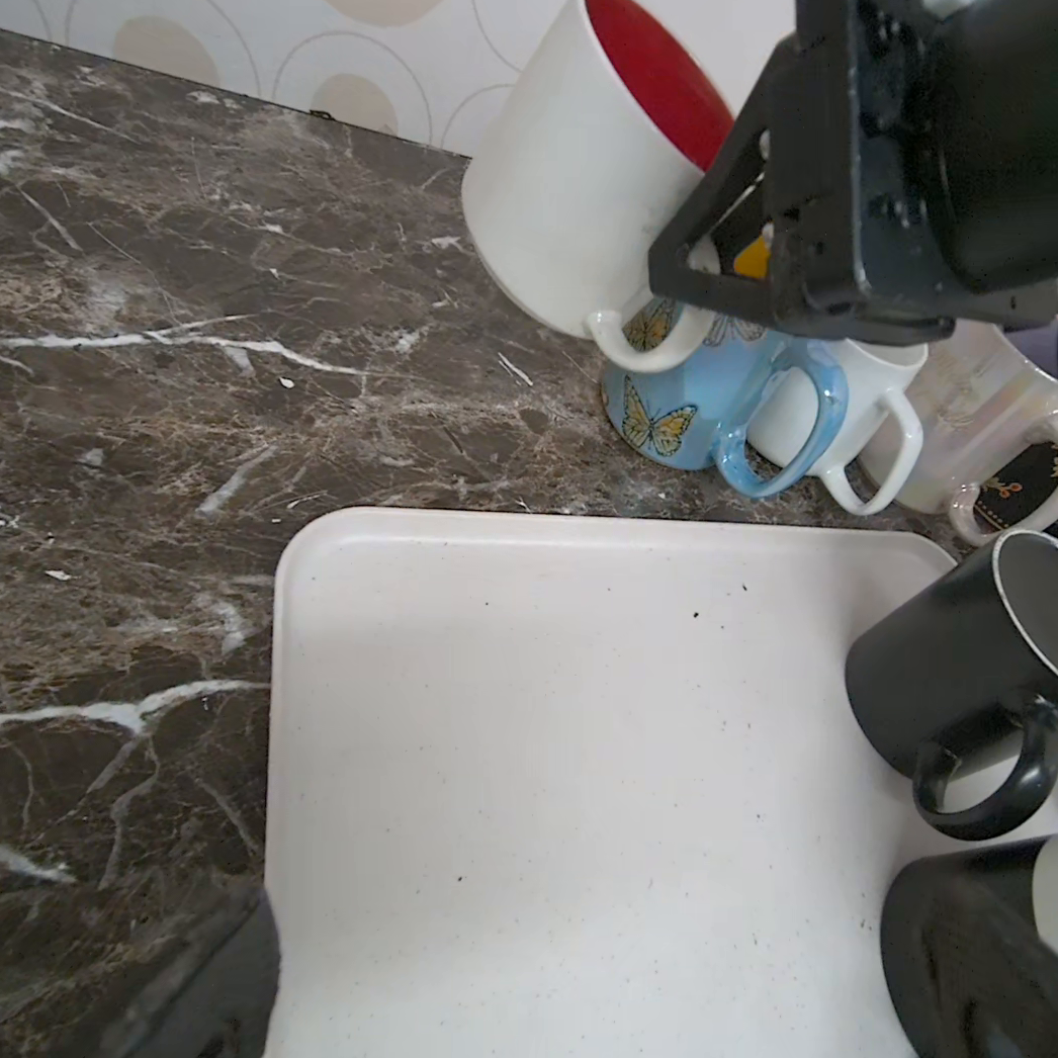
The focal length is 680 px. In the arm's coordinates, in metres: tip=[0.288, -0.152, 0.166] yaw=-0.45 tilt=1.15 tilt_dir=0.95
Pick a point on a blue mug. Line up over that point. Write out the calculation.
Blue mug: at (666, 407)
Spot straight below the gripper: (415, 1028)
Offset right in the image ≈ 0.082 m
Offset up in the image ≈ 0.249 m
Image right, in the arm's axes = (cos(yaw), sin(yaw)) = (cos(-0.45), sin(-0.45)) = (0.900, -0.435)
Image up, in the arm's axes = (-sin(yaw), cos(yaw)) = (0.435, 0.900)
Move = offset right × image right + offset up × image up = 0.082 × (0.900, -0.435) + 0.249 × (0.435, 0.900) = (0.182, 0.188) m
Target = tip + move = (0.288, -0.152) + (0.182, 0.188) = (0.470, 0.036) m
Distance to move = √(0.182² + 0.188²) = 0.262 m
Lined up before the move (within 0.02 m)? 0.262 ≥ 0.02, so no
